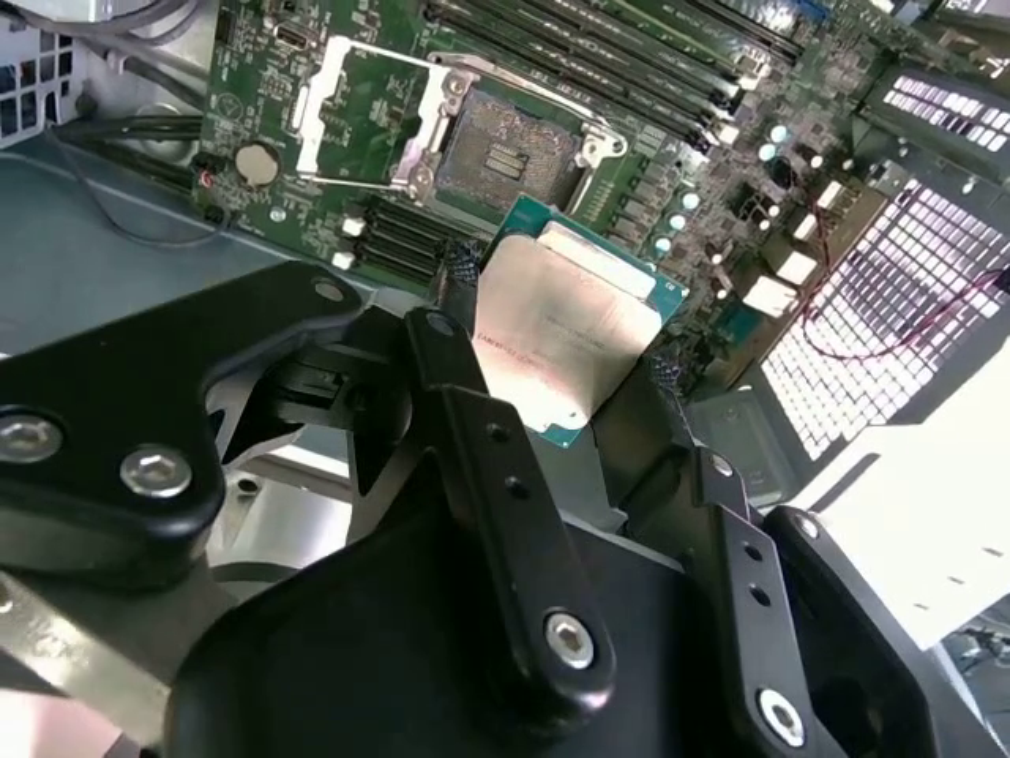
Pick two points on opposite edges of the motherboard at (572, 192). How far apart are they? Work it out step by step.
Real size ≈ 31.2 cm
Opposite edges: (196, 192), (810, 192)
Size in pixels = 810 − 196 = 614 px
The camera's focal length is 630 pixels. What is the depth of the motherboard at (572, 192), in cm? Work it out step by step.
Depth = focal length × real size / size in pixels = 630 × 31.2 / 614 = 32.0 cm
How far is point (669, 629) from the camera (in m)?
0.079
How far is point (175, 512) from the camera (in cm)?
5.9
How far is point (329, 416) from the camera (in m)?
0.105
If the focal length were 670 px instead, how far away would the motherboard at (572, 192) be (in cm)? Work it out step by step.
Depth = focal length × real size / size in pixels = 670 × 31.2 / 614 = 34.0 cm
